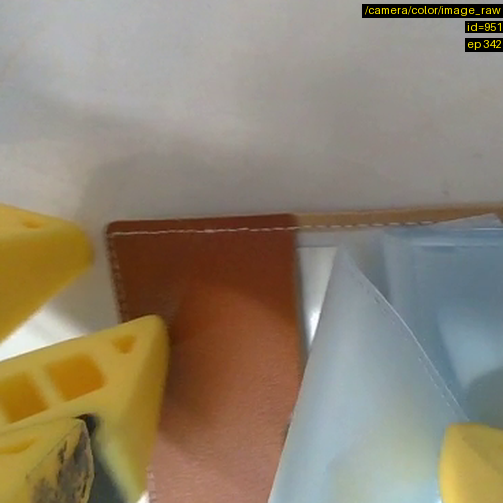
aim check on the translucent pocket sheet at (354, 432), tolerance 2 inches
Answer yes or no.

yes

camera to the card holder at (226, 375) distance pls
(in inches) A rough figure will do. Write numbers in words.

five inches

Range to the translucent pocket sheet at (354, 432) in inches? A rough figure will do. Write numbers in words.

four inches

